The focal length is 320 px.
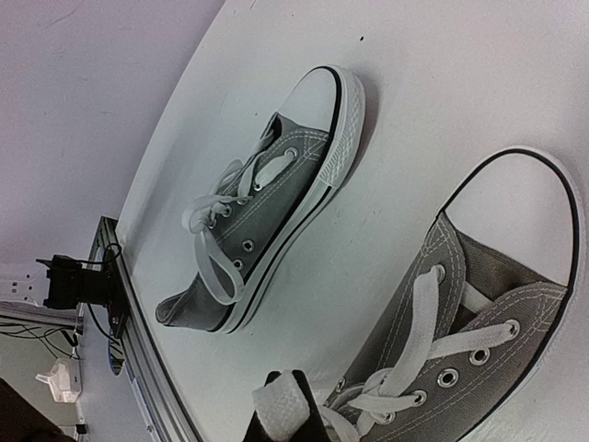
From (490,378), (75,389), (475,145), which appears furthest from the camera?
(75,389)

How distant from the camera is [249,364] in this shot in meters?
0.260

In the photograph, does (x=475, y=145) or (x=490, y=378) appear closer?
(x=490, y=378)

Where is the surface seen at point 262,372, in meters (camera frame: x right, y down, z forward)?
(-0.022, 0.128, 0.248)

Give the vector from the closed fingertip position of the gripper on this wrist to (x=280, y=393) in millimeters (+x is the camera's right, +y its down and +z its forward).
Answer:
(-4, -5, -18)

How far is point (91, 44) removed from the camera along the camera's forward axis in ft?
1.512

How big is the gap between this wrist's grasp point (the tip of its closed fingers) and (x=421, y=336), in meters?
0.053

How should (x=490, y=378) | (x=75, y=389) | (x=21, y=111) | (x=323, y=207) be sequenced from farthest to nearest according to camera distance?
1. (x=75, y=389)
2. (x=21, y=111)
3. (x=323, y=207)
4. (x=490, y=378)

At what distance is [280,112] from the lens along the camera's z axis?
24.2 centimetres

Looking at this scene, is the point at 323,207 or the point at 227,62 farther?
the point at 227,62

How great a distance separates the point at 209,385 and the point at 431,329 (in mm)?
261

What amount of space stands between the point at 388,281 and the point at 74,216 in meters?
0.676

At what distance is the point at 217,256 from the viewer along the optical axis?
0.227 m

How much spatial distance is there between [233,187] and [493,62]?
210 millimetres

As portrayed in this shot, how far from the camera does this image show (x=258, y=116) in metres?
0.339

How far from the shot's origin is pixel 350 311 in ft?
0.680

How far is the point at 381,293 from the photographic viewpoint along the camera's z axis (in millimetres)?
194

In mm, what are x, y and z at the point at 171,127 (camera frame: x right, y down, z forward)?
(-210, -169, 530)

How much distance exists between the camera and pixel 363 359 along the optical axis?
0.490ft

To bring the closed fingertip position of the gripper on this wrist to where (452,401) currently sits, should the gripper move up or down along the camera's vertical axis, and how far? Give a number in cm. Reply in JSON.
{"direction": "down", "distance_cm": 2.7}

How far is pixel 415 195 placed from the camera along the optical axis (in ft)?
0.634

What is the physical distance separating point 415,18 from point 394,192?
15.9 centimetres

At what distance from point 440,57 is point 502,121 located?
74 millimetres

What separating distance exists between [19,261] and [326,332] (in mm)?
745

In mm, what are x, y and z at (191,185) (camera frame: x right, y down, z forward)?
(-129, -48, 410)

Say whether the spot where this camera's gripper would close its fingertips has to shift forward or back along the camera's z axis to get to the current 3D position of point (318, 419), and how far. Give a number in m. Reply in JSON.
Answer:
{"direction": "back", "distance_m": 0.027}

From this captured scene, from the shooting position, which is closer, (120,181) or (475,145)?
(475,145)
